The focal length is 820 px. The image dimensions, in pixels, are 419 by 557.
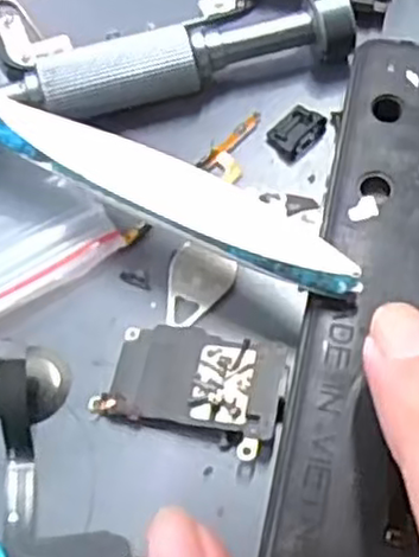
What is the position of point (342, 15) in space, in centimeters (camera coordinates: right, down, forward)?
(3.1, -6.1, 18.5)

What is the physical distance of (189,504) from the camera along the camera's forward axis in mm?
158

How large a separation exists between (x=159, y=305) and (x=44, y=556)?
0.171 ft

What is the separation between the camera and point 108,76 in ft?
0.610

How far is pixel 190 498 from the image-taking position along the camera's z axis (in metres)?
0.159

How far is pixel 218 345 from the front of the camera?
16.6 cm

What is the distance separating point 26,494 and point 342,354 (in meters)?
0.065

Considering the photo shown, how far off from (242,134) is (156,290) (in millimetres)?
43

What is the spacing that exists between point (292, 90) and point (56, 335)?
80 mm

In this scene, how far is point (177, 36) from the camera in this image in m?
0.188

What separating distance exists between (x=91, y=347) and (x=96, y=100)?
0.056 m

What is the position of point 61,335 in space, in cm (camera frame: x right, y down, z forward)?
(-3.0, 1.2, 17.4)

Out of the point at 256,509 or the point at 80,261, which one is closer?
the point at 256,509

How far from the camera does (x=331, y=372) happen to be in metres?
0.150

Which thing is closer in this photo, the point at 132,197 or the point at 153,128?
the point at 132,197

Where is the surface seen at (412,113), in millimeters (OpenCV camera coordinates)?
(43, -36, 171)

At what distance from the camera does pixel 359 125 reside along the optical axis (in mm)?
171

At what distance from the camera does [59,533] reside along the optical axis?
0.158m

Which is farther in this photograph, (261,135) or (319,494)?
(261,135)

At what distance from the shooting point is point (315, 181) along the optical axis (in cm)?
18.4
